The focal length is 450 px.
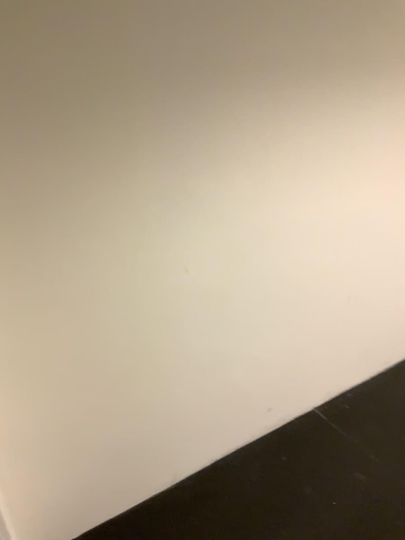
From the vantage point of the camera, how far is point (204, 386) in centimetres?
177

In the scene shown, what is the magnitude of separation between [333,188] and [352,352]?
933mm

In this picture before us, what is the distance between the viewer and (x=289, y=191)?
5.39 feet

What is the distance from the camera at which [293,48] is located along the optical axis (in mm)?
1428

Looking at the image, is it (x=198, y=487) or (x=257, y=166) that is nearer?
(x=257, y=166)

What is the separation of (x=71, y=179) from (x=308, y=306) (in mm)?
1179

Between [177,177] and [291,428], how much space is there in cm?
134

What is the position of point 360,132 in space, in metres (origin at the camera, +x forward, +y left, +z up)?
(1.74, -0.62, 0.51)

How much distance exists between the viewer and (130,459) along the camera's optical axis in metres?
1.68

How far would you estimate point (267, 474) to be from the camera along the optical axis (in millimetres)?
1845

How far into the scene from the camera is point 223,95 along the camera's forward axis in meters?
1.35

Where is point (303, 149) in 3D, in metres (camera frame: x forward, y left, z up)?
(1.61, -0.37, 0.41)

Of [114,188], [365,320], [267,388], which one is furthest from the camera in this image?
[365,320]

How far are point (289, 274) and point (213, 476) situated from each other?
0.89 meters

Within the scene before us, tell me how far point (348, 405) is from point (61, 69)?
6.32ft

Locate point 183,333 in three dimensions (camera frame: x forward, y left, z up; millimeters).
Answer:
(1602, 64, -247)

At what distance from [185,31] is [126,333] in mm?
910

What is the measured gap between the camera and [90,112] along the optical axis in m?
1.14

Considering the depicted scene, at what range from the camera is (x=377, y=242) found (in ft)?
6.80

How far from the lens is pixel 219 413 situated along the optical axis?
1.88 meters

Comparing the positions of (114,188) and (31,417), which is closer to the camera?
(114,188)

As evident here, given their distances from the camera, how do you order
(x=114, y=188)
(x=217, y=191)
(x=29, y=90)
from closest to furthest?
1. (x=29, y=90)
2. (x=114, y=188)
3. (x=217, y=191)
